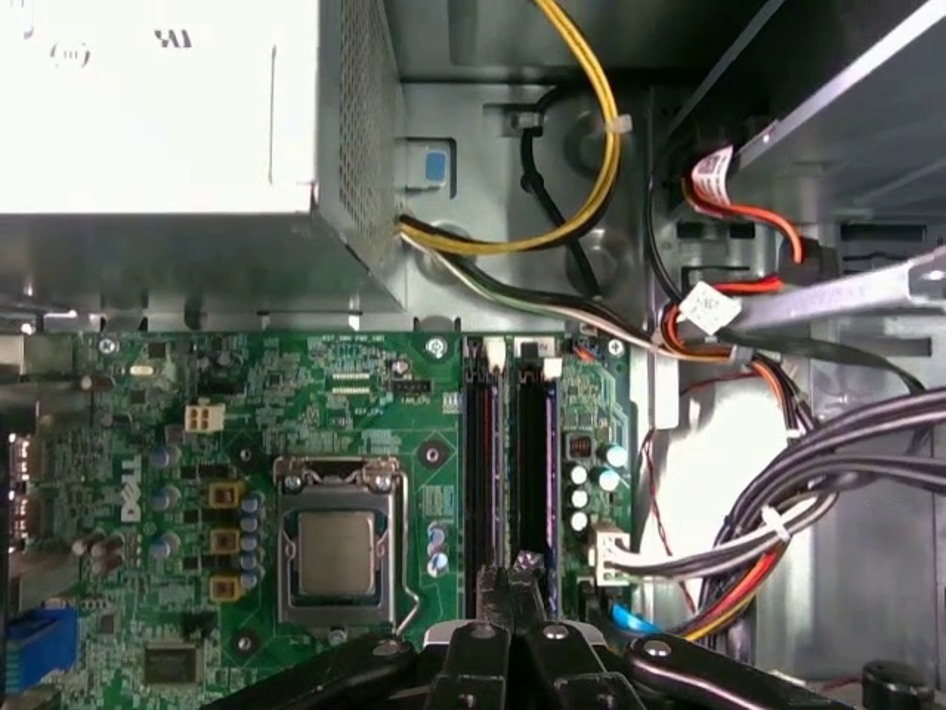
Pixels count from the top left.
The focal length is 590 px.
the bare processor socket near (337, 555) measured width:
5 cm
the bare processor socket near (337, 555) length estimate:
7 cm
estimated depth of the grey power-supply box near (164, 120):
10 cm
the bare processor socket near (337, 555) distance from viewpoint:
23 cm
